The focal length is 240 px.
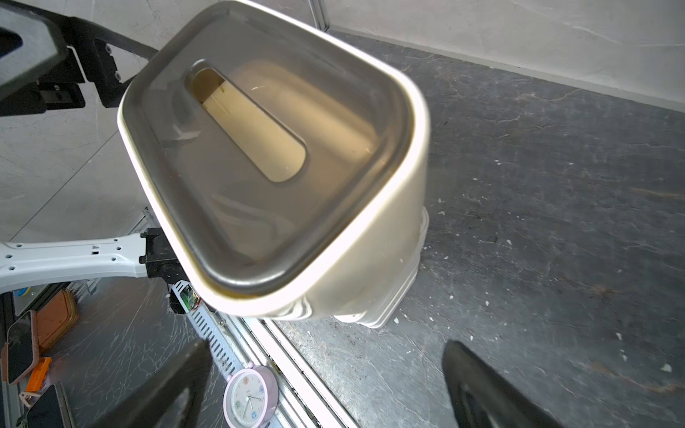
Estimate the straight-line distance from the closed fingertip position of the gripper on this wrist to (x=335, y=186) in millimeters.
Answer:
62

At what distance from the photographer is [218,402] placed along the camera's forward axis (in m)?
0.437

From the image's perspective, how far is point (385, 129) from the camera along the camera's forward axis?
0.094 m

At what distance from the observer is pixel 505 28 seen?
1.641 ft

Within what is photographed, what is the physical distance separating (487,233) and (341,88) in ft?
1.375

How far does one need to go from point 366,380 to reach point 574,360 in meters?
0.291

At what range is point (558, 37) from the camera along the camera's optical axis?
0.456m

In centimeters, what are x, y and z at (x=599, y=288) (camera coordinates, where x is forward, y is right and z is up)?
(35.1, 39.5, -10.0)

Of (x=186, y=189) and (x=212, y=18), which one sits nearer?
(x=186, y=189)

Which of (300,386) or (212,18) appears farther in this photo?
(300,386)

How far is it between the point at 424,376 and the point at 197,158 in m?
0.415

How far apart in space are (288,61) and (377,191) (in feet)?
0.305

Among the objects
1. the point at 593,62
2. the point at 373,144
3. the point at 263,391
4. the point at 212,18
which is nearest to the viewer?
the point at 373,144

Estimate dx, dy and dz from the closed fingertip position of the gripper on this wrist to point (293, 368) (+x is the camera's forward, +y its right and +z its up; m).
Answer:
(0.331, -0.066, -0.205)

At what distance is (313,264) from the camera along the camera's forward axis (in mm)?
85

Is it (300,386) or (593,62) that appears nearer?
(300,386)

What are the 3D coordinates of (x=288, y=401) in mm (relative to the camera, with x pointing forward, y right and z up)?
(409, -72, -298)

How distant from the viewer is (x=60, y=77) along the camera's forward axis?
0.202 metres

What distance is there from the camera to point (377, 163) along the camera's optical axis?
3.56 inches

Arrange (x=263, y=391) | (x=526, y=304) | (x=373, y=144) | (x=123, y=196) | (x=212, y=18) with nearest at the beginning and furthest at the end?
(x=373, y=144) → (x=212, y=18) → (x=526, y=304) → (x=263, y=391) → (x=123, y=196)

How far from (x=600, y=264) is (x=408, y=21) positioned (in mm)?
630

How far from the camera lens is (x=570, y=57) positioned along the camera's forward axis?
1.519 feet

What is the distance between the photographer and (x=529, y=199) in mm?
421

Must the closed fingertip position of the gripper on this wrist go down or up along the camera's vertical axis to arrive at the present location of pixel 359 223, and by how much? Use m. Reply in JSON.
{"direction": "up", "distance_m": 0.048}

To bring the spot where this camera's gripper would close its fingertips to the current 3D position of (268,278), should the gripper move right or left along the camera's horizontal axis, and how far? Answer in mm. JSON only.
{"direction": "left", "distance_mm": 23}

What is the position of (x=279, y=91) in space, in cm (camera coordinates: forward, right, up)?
(13.1, -2.8, 6.3)

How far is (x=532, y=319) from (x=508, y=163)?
25.8 centimetres
